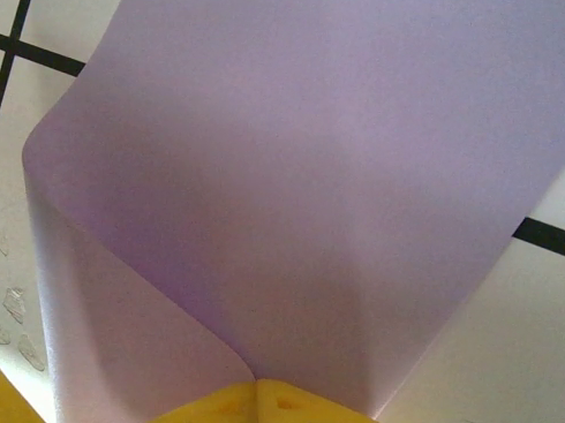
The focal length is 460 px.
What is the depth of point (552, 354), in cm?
7.5
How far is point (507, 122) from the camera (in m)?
0.077
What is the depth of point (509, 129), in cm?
7.7
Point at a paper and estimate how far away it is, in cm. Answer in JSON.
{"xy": [307, 146], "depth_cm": 9.0}
